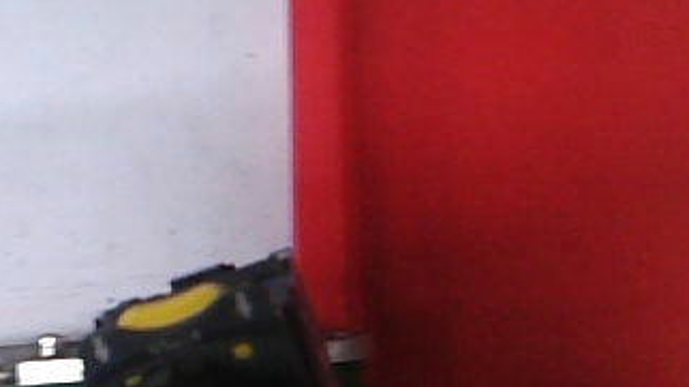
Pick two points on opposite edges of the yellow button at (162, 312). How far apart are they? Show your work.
True size ≈ 1.2 cm
Edge pixels: (118, 326), (220, 294)
Size in pixels = √((220 − 118)² + (326 − 294)²) = 107 px
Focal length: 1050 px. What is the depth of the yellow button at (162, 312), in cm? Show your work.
Depth = focal length × true size / size in pixels = 1050 × 1.2 / 107 = 11.8 cm
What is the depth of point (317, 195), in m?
0.27
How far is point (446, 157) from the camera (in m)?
0.30
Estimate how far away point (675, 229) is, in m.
0.30
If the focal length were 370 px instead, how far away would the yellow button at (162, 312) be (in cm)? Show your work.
Depth = focal length × true size / size in pixels = 370 × 1.2 / 107 = 4.1 cm
